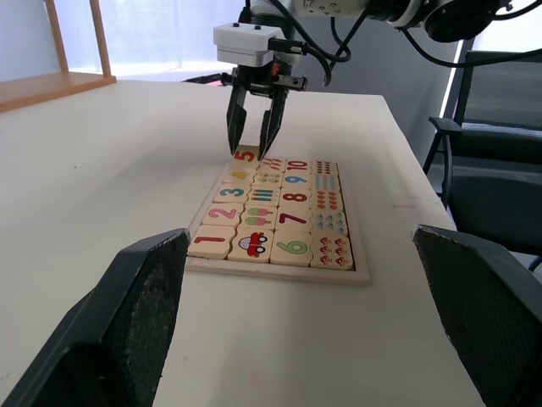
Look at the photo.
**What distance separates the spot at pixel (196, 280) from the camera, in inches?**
8.2in.

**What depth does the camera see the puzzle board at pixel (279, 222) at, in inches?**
10.3in.

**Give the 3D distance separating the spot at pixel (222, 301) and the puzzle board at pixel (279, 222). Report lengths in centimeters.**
8.7cm.

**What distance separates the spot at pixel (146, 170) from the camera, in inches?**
13.7in.

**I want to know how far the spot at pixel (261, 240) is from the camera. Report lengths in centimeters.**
24.1cm.

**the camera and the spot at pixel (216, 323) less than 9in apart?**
Yep.

